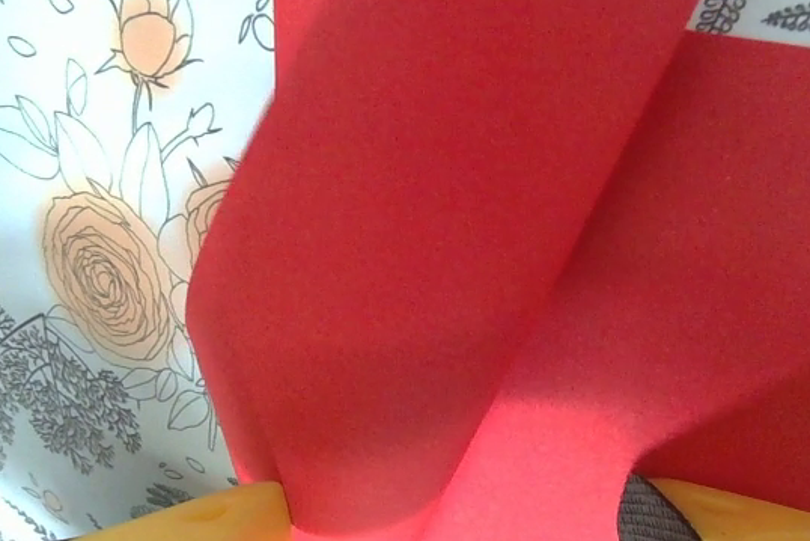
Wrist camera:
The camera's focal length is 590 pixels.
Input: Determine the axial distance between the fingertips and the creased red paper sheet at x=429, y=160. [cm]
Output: 0.6 cm or so.
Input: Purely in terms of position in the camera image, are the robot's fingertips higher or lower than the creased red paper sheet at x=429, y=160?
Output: The robot's fingertips are lower in the camera image.
